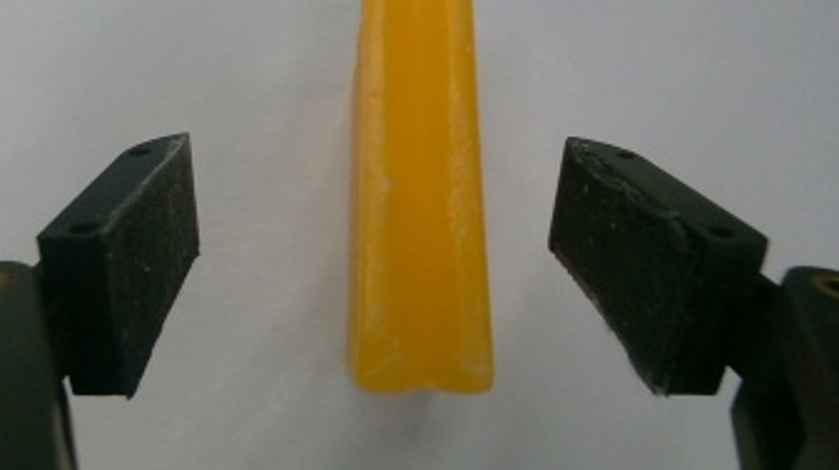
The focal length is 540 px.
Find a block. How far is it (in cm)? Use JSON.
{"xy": [419, 185], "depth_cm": 12.5}
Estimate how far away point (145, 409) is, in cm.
17.3
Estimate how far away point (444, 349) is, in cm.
11.6
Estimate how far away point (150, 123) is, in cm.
20.4
